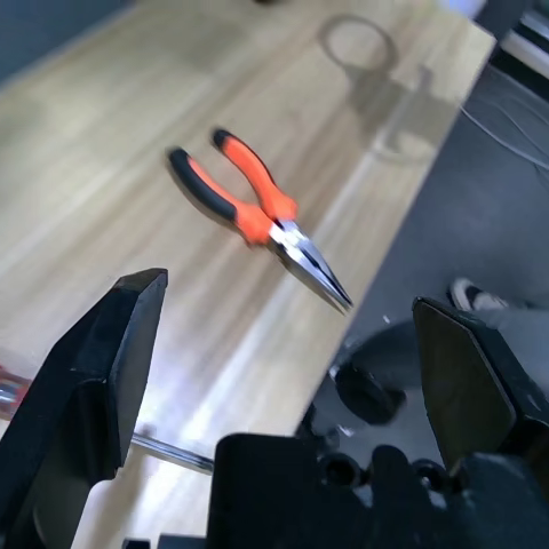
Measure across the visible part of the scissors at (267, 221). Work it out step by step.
Real span ≈ 4.6 cm
Endpoints: (247, 242), (291, 198)
Span in pixels = √((291 − 247)² + (242 − 198)²) = 62 px
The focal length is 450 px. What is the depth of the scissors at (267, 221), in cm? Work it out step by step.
Distance = focal length × real span ÷ span in pixels = 450 × 4.6 ÷ 62 = 33.4 cm
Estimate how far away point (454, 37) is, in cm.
52.0
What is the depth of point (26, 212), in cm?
29.3
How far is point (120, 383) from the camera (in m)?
0.086
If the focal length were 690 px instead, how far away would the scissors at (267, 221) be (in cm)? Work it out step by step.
Distance = focal length × real span ÷ span in pixels = 690 × 4.6 ÷ 62 = 51.2 cm
